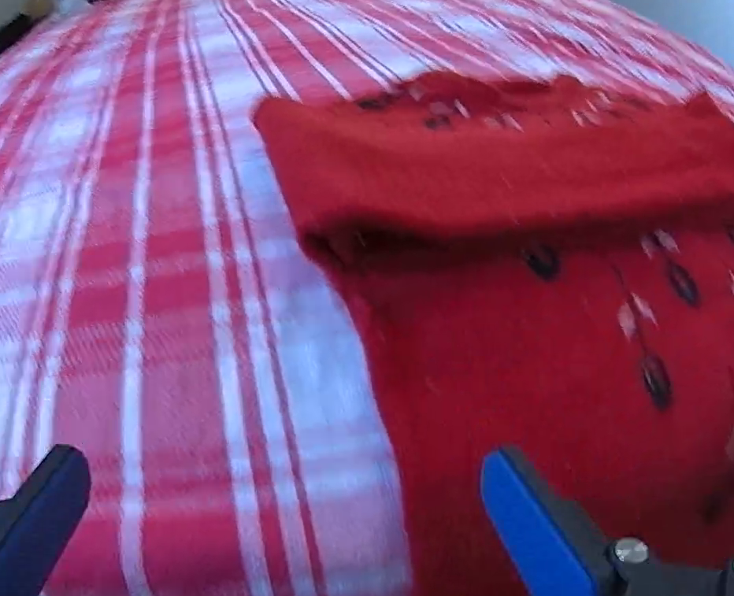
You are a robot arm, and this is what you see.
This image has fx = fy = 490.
Question: need distance the surface at (627, 588) to the surface at (202, 202)
In millimeters, please. A rough figure will do.
Answer: Approximately 275 millimeters

Question: For this image, determine the depth of the surface at (627, 588). In millimeters, please. A rough figure will do.
Answer: Approximately 59 millimeters

Question: From the surface at (89, 271), how far is the surface at (528, 419)? In millimeters, please. A rough figure will do.
Answer: Approximately 225 millimeters

Question: 380 millimeters: is the surface at (280, 386) farther than that from the camera? True or false?
Answer: False

